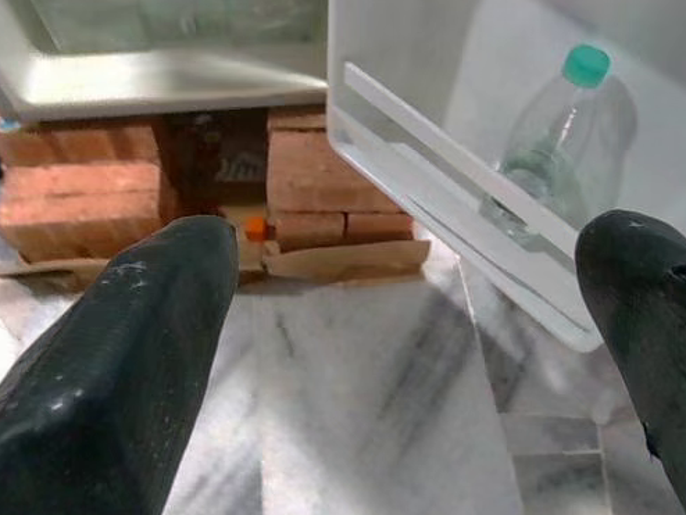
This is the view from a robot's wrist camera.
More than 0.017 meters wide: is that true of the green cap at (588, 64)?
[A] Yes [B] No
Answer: A
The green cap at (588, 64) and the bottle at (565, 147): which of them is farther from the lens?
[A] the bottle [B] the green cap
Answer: A
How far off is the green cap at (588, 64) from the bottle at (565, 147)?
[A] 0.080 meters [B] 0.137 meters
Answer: A
